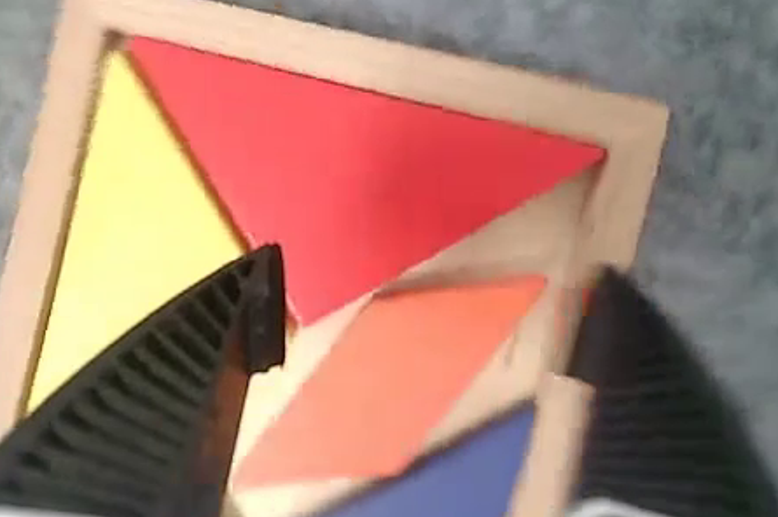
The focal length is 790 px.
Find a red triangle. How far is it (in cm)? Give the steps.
Position in the image: (368, 182)
Edges: (313, 320), (368, 91)
Apparent size = √((368 - 313)² + (320 - 91)²) = 236 px
Actual size ≈ 4.7 cm
Depth = focal length × actual size / apparent size = 790 × 4.7 / 236 = 15.7 cm
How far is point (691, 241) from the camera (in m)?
0.158
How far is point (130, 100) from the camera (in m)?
0.159
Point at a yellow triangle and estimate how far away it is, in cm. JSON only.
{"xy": [149, 227], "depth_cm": 15.9}
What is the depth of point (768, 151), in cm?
15.7
